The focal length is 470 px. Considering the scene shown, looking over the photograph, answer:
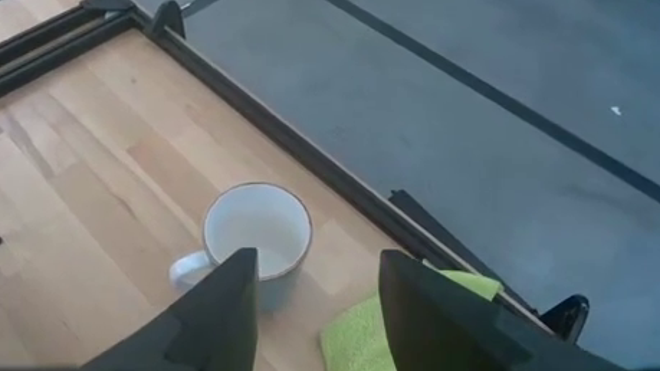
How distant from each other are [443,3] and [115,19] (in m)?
1.896

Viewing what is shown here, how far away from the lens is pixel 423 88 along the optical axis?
1925 millimetres

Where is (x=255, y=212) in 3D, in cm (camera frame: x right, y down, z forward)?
(-6.6, 2.3, 40.5)

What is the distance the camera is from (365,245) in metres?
0.527

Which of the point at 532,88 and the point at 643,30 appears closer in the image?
the point at 532,88

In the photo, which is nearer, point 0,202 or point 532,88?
point 0,202

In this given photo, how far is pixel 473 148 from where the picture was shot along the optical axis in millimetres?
1766

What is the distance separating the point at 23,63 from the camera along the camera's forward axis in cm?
61.3

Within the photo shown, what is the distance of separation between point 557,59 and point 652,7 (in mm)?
684

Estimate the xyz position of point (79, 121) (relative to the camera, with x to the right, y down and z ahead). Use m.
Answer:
(-0.326, -0.084, 0.581)

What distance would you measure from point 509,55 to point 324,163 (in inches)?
70.37

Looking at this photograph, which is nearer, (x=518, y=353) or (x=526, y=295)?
(x=518, y=353)

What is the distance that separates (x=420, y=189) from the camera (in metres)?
1.638

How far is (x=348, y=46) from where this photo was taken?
6.659 feet

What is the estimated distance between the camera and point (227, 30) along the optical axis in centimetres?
201.8

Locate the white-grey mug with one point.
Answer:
(258,240)

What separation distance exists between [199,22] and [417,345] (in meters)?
2.178

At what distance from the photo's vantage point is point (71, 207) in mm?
511
